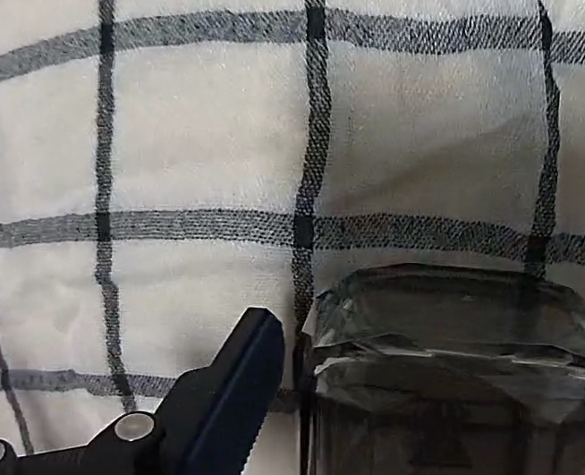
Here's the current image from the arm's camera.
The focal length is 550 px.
[request] So how far away from us is pixel (369,120) in this picture (cm)?
[reply] 13.1
[request] So how far away from us is pixel (106,133) in this picture (cm)?
[reply] 15.1
[request] So how far away from us is pixel (43,342) in this picture (cm)?
[reply] 17.7
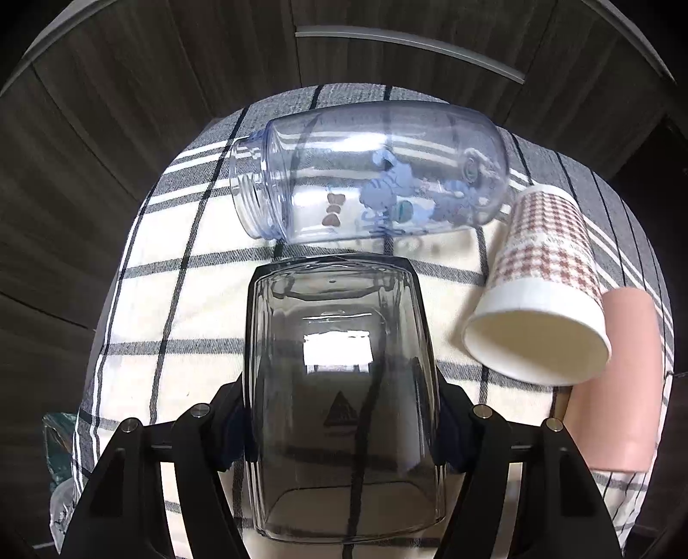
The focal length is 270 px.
[request] So how far away from us is pixel (287,159) in this picture (cm)?
[reply] 9.3
[request] So how far away from us is pixel (475,156) in this picture (cm)?
[reply] 9.1
[request] So how far away from us is pixel (445,403) in this picture (cm)?
[reply] 8.1
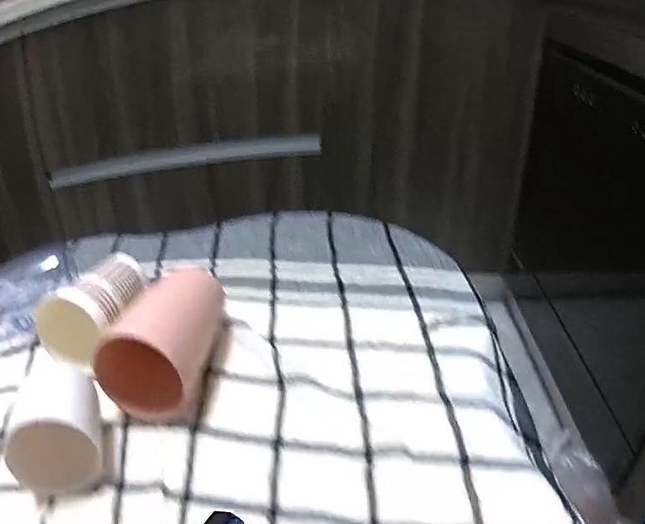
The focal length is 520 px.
[request] So how far away from us is pixel (401,170) in this picture (cm)?
[reply] 105.4
[request] So how far away from us is pixel (221,523) in this picture (cm)?
[reply] 10.1
[request] So how far away from us is pixel (267,365) in this picture (cm)?
[reply] 38.7
